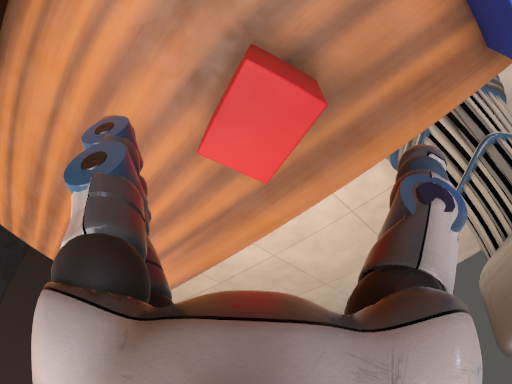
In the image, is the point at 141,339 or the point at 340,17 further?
the point at 340,17

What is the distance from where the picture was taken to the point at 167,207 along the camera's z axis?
1.001ft

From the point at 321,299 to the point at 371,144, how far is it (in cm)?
221.9

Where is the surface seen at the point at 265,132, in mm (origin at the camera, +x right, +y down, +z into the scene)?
(6, -40, 174)

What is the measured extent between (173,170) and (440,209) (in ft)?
0.807

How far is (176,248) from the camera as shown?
14.36 inches

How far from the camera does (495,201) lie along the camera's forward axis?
0.472m

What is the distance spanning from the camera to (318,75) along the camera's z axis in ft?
0.626

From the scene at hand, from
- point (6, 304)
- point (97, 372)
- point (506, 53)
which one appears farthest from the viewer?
point (6, 304)

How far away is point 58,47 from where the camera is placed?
0.169 meters

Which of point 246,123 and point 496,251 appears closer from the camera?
point 246,123

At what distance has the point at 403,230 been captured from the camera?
0.065m

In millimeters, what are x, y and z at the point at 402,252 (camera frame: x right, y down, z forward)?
(37, 15, 59)

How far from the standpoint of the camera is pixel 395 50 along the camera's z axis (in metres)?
0.168

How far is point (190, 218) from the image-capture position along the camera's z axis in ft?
1.038

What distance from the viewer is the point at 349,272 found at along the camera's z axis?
5.967 feet

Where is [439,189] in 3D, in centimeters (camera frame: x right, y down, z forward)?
(6.1, -0.1, 7.3)

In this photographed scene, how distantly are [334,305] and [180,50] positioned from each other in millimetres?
2516

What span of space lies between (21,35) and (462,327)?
343 millimetres

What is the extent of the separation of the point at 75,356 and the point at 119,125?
3.25 inches

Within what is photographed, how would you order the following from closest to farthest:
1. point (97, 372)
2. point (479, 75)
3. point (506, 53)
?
point (97, 372)
point (506, 53)
point (479, 75)

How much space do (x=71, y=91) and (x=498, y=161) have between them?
0.837 m

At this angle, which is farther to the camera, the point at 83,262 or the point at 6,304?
the point at 6,304
